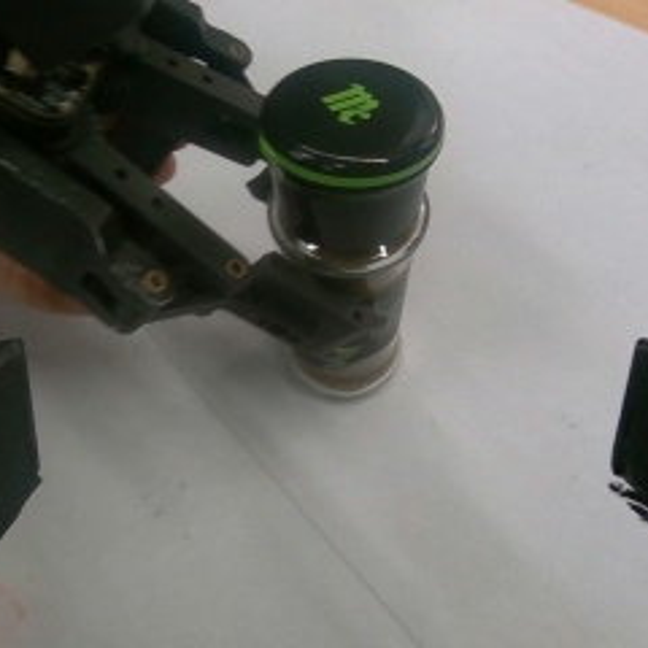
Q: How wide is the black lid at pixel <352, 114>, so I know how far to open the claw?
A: 3.8 cm
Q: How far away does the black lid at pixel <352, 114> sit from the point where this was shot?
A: 12.6 cm
